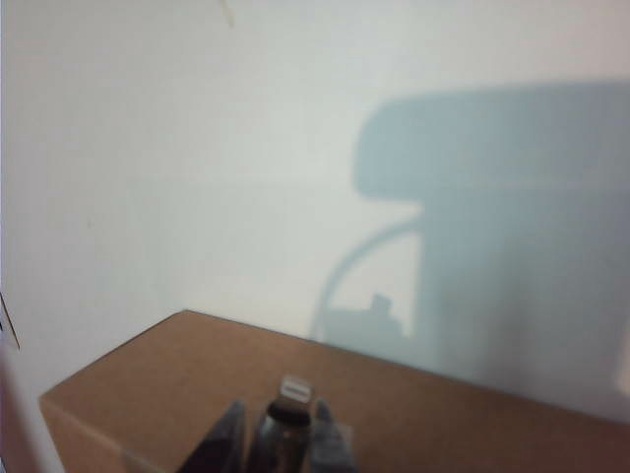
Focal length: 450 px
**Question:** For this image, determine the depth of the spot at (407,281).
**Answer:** The depth is 13.5 centimetres.

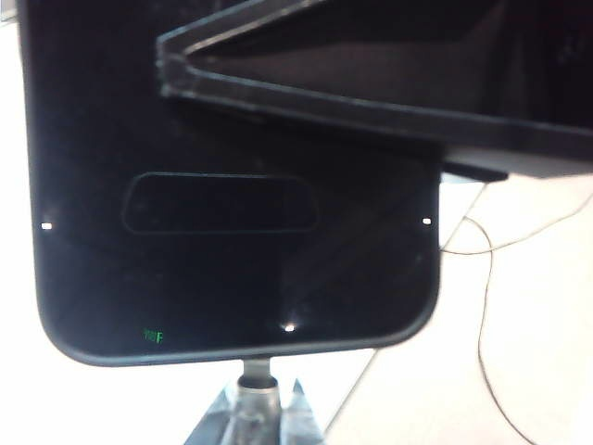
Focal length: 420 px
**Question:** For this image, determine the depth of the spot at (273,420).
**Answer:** The depth is 8.1 centimetres.

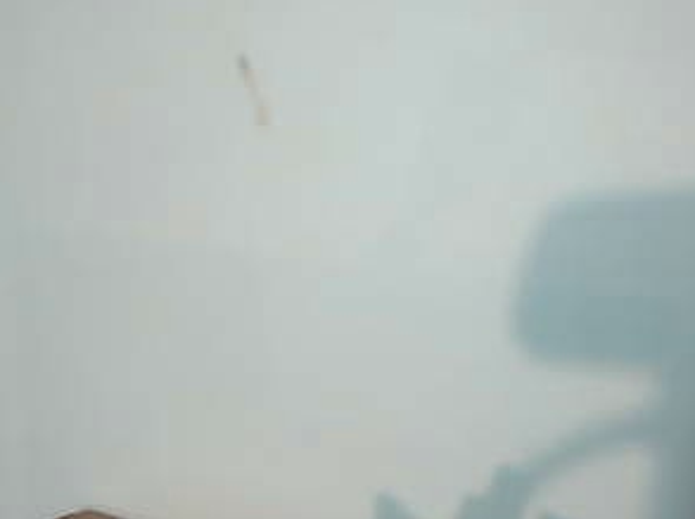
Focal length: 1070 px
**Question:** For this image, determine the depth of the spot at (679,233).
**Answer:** The depth is 15.4 centimetres.

